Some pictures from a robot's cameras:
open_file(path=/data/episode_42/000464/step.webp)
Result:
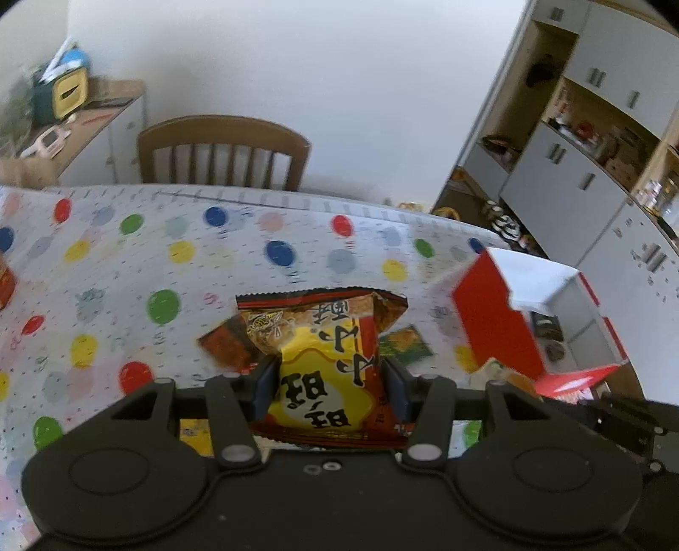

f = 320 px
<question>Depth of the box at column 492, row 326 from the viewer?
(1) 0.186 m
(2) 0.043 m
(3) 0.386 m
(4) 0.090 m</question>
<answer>(3)</answer>
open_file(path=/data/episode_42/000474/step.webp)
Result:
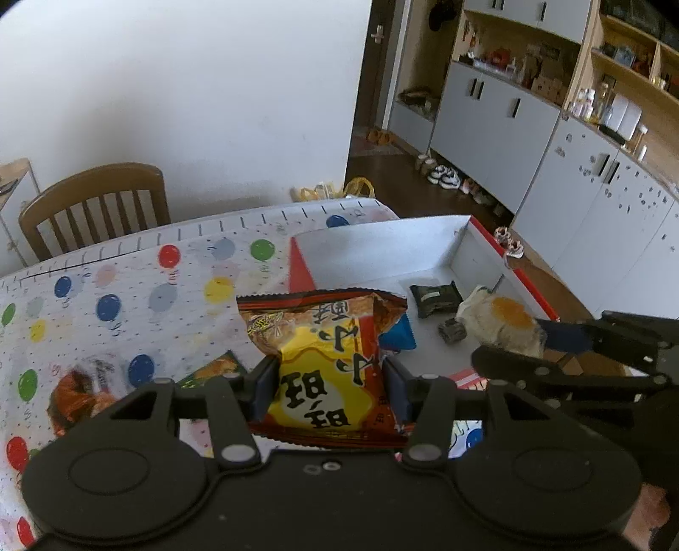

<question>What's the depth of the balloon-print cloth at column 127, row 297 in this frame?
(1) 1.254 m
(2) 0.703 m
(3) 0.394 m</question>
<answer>(3)</answer>
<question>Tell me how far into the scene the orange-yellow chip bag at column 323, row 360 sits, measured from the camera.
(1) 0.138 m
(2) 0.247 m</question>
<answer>(1)</answer>
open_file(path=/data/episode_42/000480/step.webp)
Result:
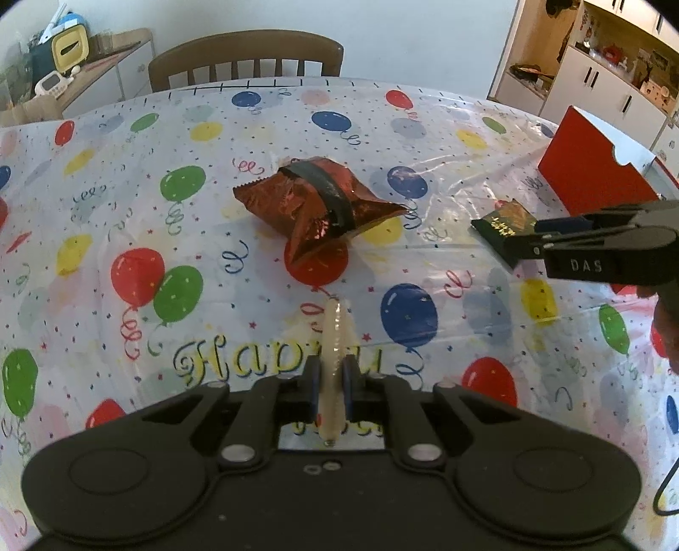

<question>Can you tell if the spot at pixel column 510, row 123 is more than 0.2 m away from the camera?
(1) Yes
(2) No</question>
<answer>(1)</answer>
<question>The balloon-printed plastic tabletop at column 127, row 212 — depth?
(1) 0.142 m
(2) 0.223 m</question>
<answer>(2)</answer>
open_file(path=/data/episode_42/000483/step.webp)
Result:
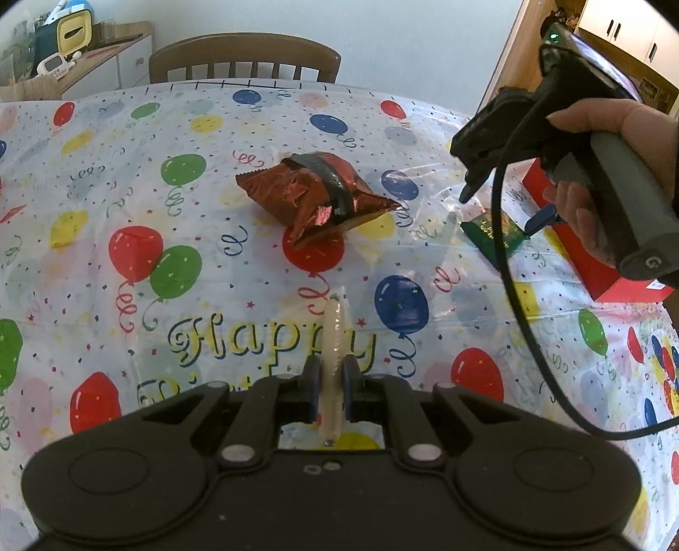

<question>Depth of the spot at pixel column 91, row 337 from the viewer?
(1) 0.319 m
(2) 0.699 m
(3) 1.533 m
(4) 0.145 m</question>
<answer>(4)</answer>
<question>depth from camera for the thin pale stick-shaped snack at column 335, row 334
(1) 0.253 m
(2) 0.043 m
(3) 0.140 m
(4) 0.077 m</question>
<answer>(3)</answer>
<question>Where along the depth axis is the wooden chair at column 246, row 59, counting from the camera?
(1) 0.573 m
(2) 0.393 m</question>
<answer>(1)</answer>
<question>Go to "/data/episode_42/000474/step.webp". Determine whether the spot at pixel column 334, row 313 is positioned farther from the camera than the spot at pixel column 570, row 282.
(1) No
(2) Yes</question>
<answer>(1)</answer>
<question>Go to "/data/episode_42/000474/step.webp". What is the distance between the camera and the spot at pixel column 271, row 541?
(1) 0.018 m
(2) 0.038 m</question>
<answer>(2)</answer>
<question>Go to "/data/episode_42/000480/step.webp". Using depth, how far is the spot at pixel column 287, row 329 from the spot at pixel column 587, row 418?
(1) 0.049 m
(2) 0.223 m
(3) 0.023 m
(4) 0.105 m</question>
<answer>(2)</answer>
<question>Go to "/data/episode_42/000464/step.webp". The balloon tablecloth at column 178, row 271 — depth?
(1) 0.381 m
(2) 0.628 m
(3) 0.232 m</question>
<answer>(1)</answer>
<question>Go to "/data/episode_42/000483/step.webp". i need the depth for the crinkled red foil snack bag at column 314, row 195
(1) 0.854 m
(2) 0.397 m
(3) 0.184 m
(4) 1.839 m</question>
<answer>(3)</answer>
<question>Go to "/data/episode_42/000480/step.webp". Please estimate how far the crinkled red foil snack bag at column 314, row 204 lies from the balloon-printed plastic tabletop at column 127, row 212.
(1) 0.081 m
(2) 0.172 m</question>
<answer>(2)</answer>
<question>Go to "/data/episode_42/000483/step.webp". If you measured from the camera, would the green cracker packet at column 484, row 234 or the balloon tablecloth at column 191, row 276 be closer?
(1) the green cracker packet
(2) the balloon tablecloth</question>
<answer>(2)</answer>
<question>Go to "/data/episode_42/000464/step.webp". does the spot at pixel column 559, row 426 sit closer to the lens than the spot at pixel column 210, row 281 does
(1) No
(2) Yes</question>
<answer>(2)</answer>
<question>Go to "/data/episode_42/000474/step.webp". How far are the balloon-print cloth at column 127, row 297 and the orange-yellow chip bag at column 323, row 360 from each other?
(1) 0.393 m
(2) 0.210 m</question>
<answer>(1)</answer>
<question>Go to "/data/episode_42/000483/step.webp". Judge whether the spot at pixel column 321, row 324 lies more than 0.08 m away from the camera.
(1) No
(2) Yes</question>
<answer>(2)</answer>
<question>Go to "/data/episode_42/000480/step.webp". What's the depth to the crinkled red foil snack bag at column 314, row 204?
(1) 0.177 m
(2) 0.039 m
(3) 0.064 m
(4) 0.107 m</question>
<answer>(1)</answer>
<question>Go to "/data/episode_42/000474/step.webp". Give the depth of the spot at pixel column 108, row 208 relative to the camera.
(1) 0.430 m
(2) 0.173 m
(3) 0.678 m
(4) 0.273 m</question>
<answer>(3)</answer>
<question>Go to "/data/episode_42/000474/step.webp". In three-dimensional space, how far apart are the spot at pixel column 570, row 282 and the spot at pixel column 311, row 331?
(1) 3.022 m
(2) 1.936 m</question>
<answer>(2)</answer>
